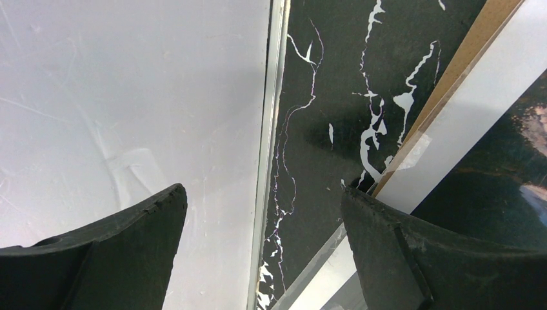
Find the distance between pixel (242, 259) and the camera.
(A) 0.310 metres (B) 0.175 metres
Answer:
A
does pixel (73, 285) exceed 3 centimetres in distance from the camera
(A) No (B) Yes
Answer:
B
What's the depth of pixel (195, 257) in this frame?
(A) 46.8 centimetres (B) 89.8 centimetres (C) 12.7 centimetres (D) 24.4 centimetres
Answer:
D
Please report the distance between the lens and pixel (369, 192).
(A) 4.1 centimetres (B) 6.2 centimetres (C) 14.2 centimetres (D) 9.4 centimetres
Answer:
C
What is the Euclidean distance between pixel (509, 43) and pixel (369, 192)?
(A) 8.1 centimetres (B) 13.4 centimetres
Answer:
A
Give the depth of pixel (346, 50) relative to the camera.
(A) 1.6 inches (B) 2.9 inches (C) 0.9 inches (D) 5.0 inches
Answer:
D
